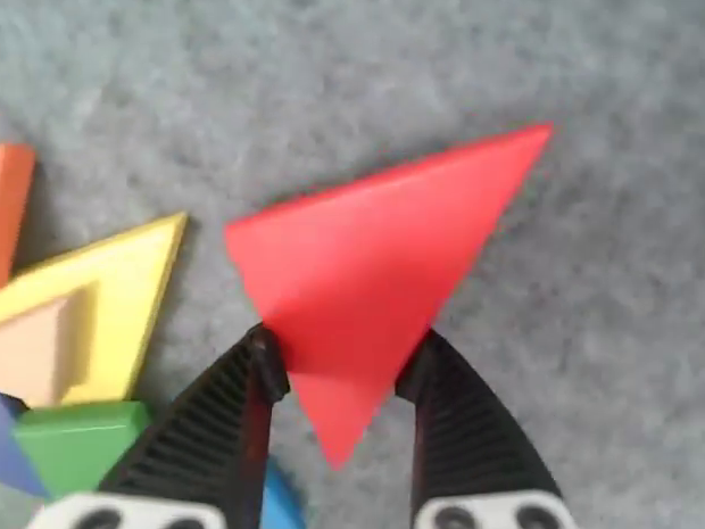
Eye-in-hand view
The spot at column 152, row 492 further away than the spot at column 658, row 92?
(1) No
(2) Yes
(1)
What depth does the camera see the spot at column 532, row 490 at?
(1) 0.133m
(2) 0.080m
(2)
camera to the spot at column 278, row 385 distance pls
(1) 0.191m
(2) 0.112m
(2)
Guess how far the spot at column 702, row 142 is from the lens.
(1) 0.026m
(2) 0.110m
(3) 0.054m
(2)
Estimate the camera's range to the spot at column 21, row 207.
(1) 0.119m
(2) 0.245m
(1)
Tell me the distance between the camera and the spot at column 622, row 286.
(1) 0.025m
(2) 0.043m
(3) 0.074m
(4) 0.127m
(4)
